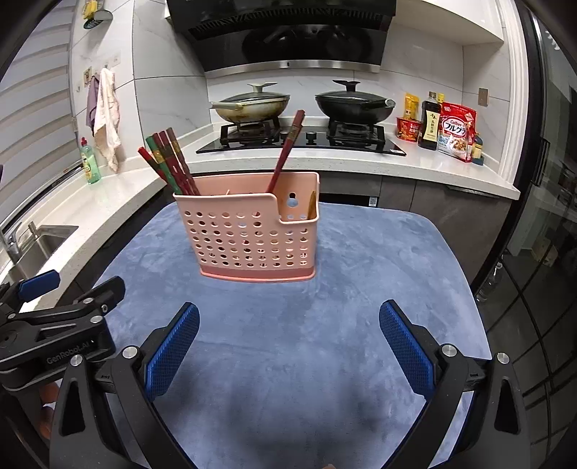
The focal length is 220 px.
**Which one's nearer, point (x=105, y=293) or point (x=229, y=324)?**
point (x=105, y=293)

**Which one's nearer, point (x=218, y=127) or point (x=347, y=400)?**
point (x=347, y=400)

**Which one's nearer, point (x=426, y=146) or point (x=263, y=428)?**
point (x=263, y=428)

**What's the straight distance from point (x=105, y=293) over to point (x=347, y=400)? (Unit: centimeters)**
24.4

